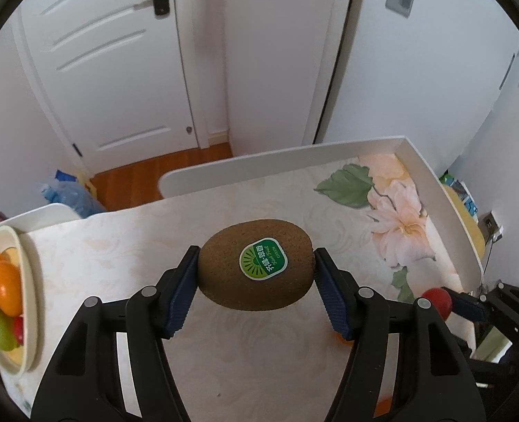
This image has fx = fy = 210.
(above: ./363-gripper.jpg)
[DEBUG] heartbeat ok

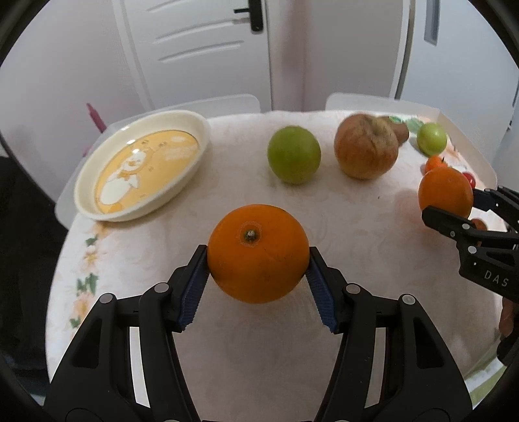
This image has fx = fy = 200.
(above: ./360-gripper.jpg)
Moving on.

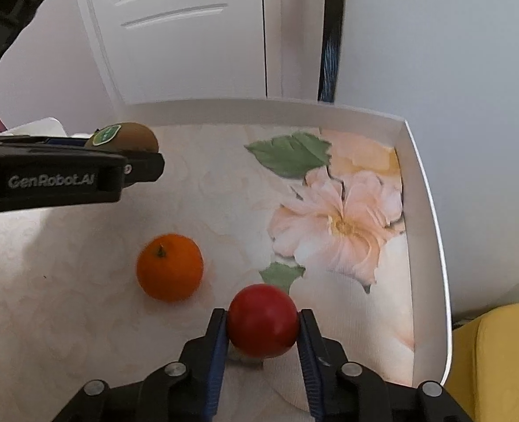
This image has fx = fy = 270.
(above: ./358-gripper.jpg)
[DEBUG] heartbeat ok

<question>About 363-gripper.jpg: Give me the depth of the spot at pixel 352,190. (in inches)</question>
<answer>7.8 inches</answer>
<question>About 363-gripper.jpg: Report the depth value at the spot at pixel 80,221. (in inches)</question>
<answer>6.4 inches</answer>
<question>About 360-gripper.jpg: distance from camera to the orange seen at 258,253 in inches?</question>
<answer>3.4 inches</answer>
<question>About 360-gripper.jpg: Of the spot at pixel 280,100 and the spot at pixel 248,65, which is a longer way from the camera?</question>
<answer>the spot at pixel 280,100</answer>
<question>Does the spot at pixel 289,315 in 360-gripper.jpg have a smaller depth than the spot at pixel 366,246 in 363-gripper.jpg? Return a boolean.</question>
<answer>true</answer>
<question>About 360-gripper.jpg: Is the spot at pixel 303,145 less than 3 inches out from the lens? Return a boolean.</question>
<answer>false</answer>
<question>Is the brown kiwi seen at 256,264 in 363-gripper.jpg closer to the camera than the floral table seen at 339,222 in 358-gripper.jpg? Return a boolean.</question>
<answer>true</answer>
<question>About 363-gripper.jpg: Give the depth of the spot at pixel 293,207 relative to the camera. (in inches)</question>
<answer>7.4 inches</answer>
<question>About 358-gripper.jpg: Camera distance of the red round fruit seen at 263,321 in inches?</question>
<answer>3.9 inches</answer>
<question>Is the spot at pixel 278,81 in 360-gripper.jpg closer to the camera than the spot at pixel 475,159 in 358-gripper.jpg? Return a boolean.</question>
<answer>false</answer>
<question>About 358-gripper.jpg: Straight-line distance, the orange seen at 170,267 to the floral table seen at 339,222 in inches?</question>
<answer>4.3 inches</answer>
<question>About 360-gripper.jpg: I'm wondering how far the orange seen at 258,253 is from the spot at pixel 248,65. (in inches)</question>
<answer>44.2 inches</answer>
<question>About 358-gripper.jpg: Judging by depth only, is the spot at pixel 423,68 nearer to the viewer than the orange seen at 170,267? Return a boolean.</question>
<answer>false</answer>
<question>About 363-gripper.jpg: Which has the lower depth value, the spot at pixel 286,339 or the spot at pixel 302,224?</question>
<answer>the spot at pixel 286,339</answer>
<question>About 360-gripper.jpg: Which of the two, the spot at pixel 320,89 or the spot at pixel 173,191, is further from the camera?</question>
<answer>the spot at pixel 320,89</answer>
